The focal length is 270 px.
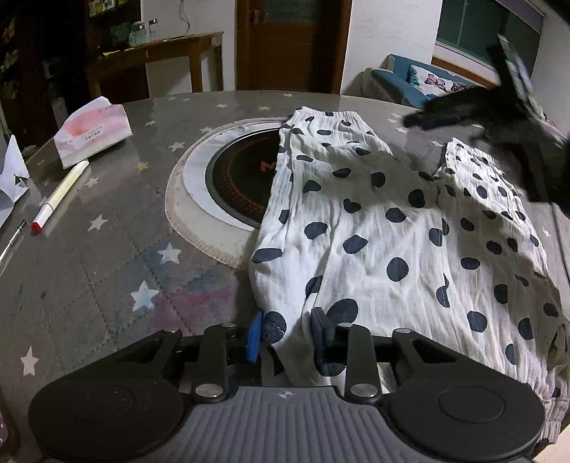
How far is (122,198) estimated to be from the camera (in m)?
0.243

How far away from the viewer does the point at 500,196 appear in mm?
294

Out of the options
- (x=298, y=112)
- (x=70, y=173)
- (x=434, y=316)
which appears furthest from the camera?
(x=298, y=112)

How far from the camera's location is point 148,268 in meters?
0.187

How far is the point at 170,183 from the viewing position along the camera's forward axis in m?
0.261

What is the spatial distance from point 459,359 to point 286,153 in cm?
28.8

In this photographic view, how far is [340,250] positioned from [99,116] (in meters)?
0.364

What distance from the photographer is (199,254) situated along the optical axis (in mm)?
200

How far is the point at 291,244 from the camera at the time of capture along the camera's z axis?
19.4cm

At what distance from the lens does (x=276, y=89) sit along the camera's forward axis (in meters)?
2.019

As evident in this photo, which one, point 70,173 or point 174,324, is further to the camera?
point 70,173

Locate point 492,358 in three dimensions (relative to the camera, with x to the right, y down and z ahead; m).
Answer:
(0.147, 0.076, 0.135)

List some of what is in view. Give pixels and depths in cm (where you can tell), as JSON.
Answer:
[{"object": "grey star-patterned table", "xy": [107, 256], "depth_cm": 19.1}, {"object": "pen", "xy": [58, 196]}, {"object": "tissue pack", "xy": [93, 128], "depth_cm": 26.4}, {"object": "round hob", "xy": [242, 177], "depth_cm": 27.8}]

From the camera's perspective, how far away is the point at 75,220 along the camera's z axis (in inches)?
8.58

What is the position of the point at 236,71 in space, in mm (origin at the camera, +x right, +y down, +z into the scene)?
(-400, -1430, 1734)

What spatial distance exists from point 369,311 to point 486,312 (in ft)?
0.348

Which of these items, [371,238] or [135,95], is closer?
[371,238]

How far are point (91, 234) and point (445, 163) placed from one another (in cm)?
45.9
